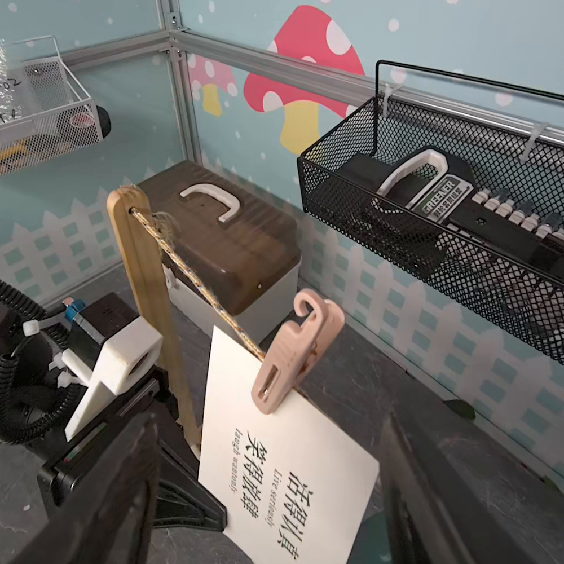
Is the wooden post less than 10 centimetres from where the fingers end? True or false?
False.
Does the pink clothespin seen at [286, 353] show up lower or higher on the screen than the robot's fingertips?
Higher.
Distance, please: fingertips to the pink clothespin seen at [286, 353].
7.4 centimetres.
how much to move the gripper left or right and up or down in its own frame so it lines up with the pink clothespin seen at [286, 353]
0.4 centimetres right, then 3.4 centimetres down.
